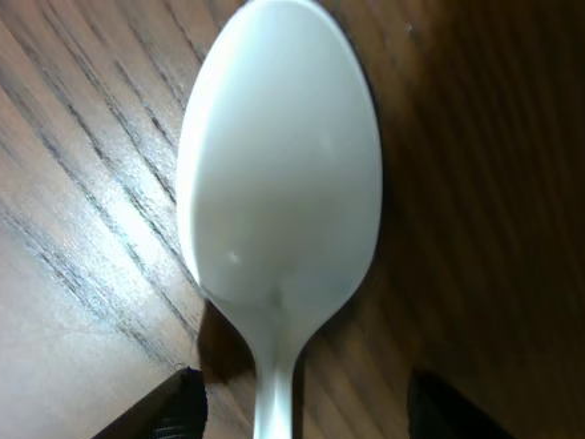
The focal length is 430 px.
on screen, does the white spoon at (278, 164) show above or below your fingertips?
Above.
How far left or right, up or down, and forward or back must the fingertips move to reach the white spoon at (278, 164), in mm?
Left 3 millimetres, up 50 millimetres and forward 5 millimetres.
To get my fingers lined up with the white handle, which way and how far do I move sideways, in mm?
Left 6 millimetres.
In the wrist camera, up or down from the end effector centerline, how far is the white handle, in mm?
Down 14 millimetres.
